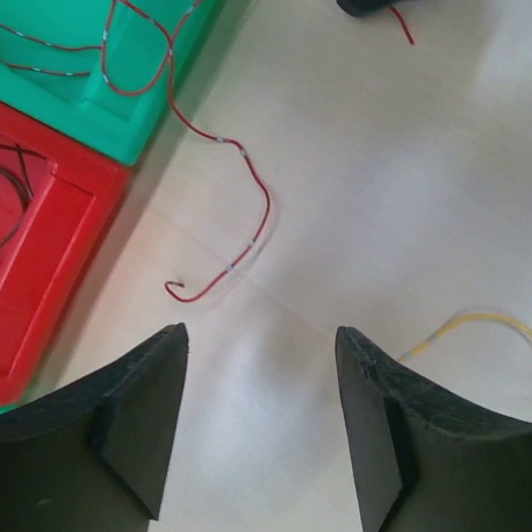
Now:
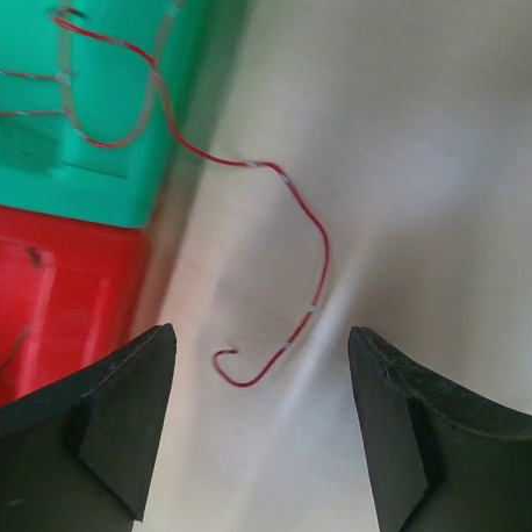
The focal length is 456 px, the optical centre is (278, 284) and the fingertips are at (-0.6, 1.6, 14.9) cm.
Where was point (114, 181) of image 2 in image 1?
[118, 122]
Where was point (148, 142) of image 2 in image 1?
[150, 99]
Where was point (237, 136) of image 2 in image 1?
[213, 117]
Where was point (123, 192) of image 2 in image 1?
[123, 132]
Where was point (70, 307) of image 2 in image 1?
[60, 213]
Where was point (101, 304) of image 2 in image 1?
[84, 218]
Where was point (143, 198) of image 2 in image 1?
[136, 142]
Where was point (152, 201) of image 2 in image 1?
[141, 149]
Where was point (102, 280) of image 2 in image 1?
[92, 198]
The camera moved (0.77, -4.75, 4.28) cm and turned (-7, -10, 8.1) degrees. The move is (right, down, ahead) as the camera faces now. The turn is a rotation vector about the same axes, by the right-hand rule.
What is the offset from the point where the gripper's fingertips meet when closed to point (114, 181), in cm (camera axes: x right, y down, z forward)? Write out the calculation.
Match in image 1: (118, 122)
Lens distortion: small
With the camera's turn undone = (118, 122) rotated by (7, 10, -8.1) degrees = (173, 85)
Disparity in y = 85 - 181 = -96 px
Pixels from centre = 85 - 284 = -199 px
Depth = (focal length * move down - pixels from centre * move ahead) / disparity = (456 * (-4.75) - (-199) * 4.28) / (-96) = (-2166 - (-851.72)) / (-96) = -1314.28 / (-96) = 13.7 cm
Right of the camera = (x - centre x) * depth / focal length = (114 - 278) * 13.7 / 456 = -4.9 cm
Down from the camera = (y - centre y) * depth / focal length = (181 - 284) * 13.7 / 456 = -3.1 cm
Offset = (right, down, depth) - fingertips = (-4.9, -3.1, 13.7) - (-0.6, 1.6, 14.9) = (-4.3, -4.7, -1.2) cm
Would closing now pinch that exact spot? no
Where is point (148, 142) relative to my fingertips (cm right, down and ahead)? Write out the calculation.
Match in image 1: (150, 99)
Lens distortion: small
With the camera's turn undone = (150, 99) rotated by (7, 10, -8.1) degrees = (199, 54)
Disparity in y = 54 - 142 = -88 px
Pixels from centre = 54 - 284 = -230 px
Depth = (focal length * move down - pixels from centre * move ahead) / disparity = (456 * (-4.75) - (-230) * 4.28) / (-88) = (-2166 - (-984.4)) / (-88) = -1181.6 / (-88) = 13.4 cm
Right of the camera = (x - centre x) * depth / focal length = (148 - 278) * 13.4 / 456 = -3.8 cm
Down from the camera = (y - centre y) * depth / focal length = (142 - 284) * 13.4 / 456 = -4.2 cm
Offset = (right, down, depth) - fingertips = (-3.8, -4.2, 13.4) - (-0.6, 1.6, 14.9) = (-3.2, -5.8, -1.5) cm
Would closing now pinch that exact spot? no
